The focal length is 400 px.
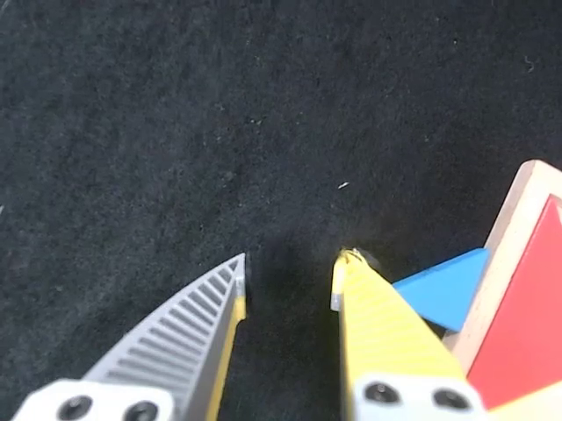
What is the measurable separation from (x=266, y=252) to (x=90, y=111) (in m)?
0.081

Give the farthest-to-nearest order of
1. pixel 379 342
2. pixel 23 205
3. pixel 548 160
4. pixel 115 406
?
pixel 548 160
pixel 23 205
pixel 379 342
pixel 115 406

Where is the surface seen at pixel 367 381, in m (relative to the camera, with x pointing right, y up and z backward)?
(0.019, -0.035, -0.080)

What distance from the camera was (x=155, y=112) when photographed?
14.6 cm

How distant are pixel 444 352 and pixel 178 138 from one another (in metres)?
0.109

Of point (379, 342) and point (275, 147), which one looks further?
point (275, 147)

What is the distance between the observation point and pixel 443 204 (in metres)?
0.156

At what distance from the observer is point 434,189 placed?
6.14 inches

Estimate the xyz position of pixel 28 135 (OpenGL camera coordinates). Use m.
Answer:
(-0.086, 0.025, -0.141)

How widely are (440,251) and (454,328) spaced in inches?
1.13

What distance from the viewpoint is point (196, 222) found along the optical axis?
146 mm

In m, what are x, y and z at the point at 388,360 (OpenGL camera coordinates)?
(0.026, -0.035, -0.089)

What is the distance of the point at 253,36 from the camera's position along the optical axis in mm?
151

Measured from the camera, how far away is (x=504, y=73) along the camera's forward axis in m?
0.161

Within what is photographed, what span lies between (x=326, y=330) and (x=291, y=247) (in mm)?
34

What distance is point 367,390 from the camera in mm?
78

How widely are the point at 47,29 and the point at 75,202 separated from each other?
0.063 metres

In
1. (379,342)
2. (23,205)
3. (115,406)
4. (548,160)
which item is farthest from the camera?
(548,160)

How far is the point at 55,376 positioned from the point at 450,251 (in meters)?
0.151

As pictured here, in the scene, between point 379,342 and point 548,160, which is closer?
point 379,342

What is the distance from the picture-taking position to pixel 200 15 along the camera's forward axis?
5.89 inches

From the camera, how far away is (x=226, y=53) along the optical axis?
150mm
